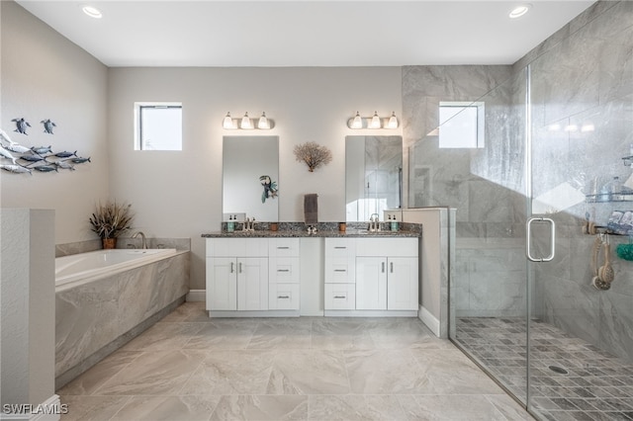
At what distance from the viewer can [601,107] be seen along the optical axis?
1.91m

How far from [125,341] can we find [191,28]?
9.44 ft

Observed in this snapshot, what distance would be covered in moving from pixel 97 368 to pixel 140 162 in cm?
238

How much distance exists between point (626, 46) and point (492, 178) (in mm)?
1087

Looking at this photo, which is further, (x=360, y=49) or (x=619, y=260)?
(x=360, y=49)

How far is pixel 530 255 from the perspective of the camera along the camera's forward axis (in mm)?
1741

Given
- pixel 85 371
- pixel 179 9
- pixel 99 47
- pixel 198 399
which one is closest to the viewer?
pixel 198 399

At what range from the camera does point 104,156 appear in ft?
11.7

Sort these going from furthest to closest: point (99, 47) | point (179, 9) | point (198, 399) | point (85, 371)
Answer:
point (99, 47) > point (179, 9) > point (85, 371) > point (198, 399)

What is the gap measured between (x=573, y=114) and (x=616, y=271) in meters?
1.07

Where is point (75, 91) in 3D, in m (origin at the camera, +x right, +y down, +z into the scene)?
(-2.57, -1.27, 3.15)

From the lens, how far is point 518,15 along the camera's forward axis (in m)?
2.65

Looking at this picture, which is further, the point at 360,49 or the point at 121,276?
the point at 360,49

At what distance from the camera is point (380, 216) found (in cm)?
358

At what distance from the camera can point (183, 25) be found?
276 centimetres

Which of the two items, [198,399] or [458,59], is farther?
[458,59]

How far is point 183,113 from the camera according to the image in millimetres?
3619

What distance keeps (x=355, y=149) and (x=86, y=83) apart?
3128 mm

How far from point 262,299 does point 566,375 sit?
7.97 ft

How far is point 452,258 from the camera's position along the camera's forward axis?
2.59 m

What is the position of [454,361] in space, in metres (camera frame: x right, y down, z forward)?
(1.02, 1.12, 2.18)

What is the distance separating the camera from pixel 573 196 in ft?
6.28

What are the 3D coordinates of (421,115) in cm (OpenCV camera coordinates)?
(128, -116, 359)
